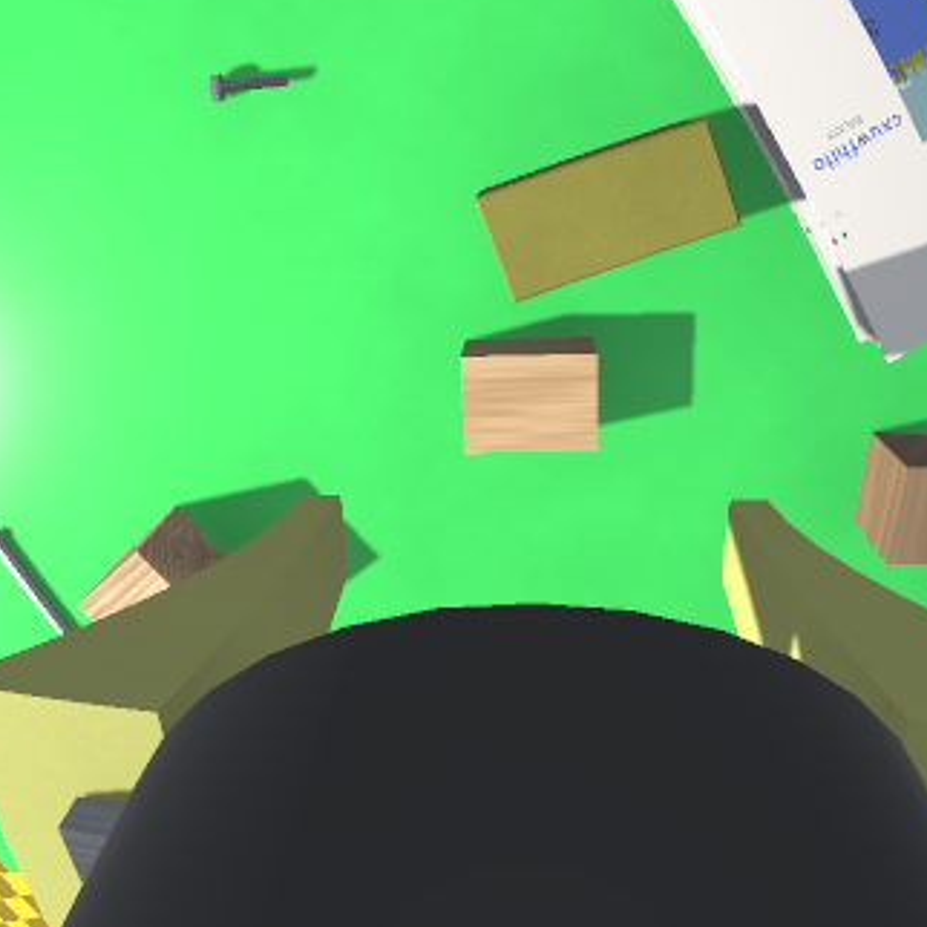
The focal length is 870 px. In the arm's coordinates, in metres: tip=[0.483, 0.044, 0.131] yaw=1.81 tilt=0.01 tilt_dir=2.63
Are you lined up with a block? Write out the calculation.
Block: pixel (531, 395)
Spot straight below the gripper: (535, 425)
Gap right in the image ≈ -0.001 m
Gap up in the image ≈ 0.008 m
Image right, in the arm's axes = (cos(yaw), sin(yaw)) = (cos(1.81), sin(1.81)) = (-0.237, 0.972)
Image up, in the arm's axes = (-sin(yaw), cos(yaw)) = (-0.972, -0.237)
Move = gap right · image right + gap up · image up = -0.001 · (-0.237, 0.972) + 0.008 · (-0.972, -0.237) = (-0.008, -0.003) m
New position = tip + move = (0.483, 0.044) + (-0.008, -0.003) = (0.475, 0.041) m
Distance to move = √((-0.008)² + (-0.003)²) = 0.009 m
Lined up (within 0.02 m)? 0.009 < 0.02, so yes
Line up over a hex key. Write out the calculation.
Hex key: pixel (18, 574)
Spot straight below the gripper: (535, 425)
Gap right in the image ≈ -0.167 m
Gap up in the image ≈ -0.058 m
Image right, in the arm's axes = (cos(yaw), sin(yaw)) = (cos(1.81), sin(1.81)) = (-0.237, 0.972)
Image up, in the arm's axes = (-sin(yaw), cos(yaw)) = (-0.972, -0.237)
Move = gap right · image right + gap up · image up = -0.167 · (-0.237, 0.972) + (-0.058) · (-0.972, -0.237) = (0.096, -0.149) m
New position = tip + move = (0.483, 0.044) + (0.096, -0.149) = (0.579, -0.105) m
Distance to move = √(0.096² + (-0.149)²) = 0.177 m
Lined up before moving (within 0.02 m)? 0.177 ≥ 0.02, so no
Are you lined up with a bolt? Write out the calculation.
Bolt: pixel (225, 87)
Spot straight below the gripper: (535, 425)
Gap right in the image ≈ -0.079 m
Gap up in the image ≈ 0.084 m
Image right, in the arm's axes = (cos(yaw), sin(yaw)) = (cos(1.81), sin(1.81)) = (-0.237, 0.972)
Image up, in the arm's axes = (-sin(yaw), cos(yaw)) = (-0.972, -0.237)
Move = gap right · image right + gap up · image up = -0.079 · (-0.237, 0.972) + 0.084 · (-0.972, -0.237) = (-0.063, -0.097) m
New position = tip + move = (0.483, 0.044) + (-0.063, -0.097) = (0.420, -0.053) m
Distance to move = √((-0.063)² + (-0.097)²) = 0.116 m
Lined up (within 0.02 m)? 0.116 ≥ 0.02, so no
